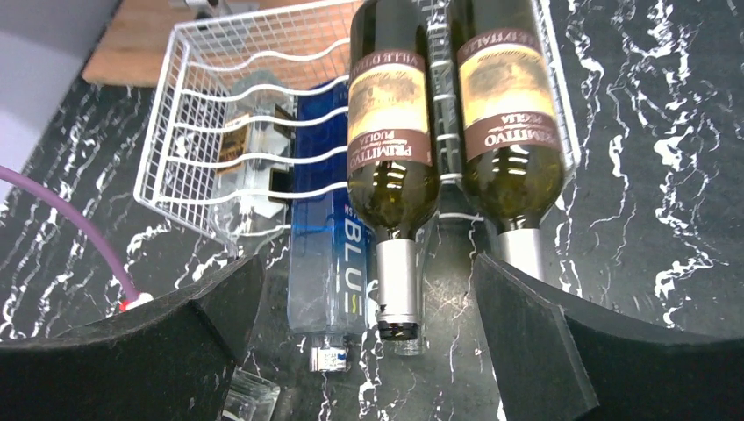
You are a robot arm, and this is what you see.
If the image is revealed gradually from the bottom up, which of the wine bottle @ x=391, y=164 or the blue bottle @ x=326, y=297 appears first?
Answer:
The blue bottle.
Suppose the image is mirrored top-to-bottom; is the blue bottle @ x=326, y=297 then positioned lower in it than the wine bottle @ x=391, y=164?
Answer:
No.
